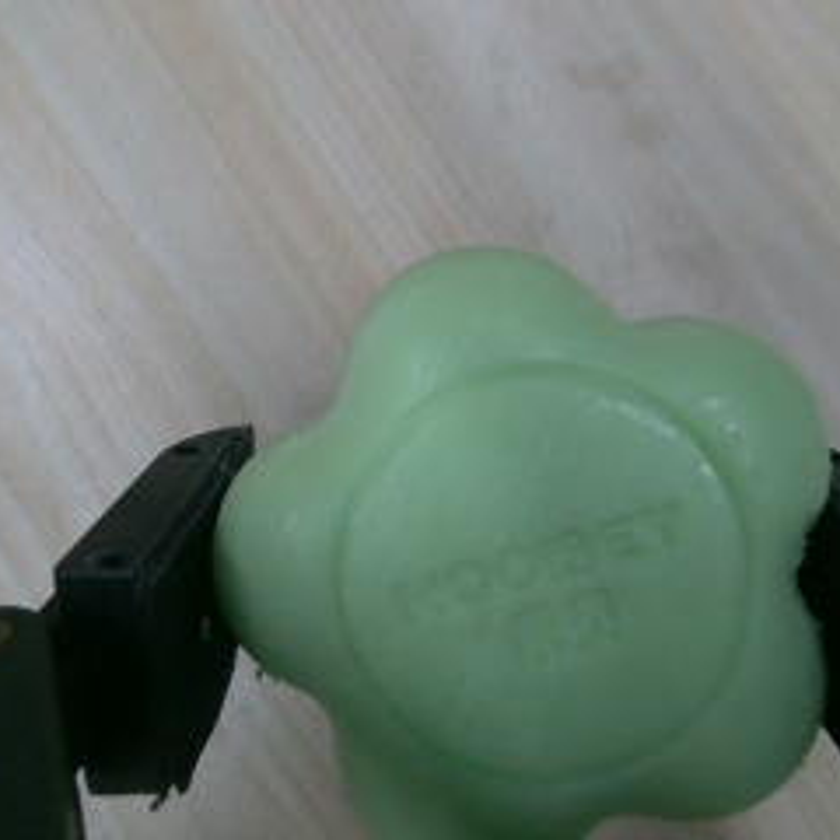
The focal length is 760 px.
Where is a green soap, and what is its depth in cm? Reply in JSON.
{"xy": [512, 544], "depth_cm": 6.8}
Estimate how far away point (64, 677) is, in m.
0.066
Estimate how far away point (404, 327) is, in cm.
7.2
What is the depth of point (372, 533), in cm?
6.9
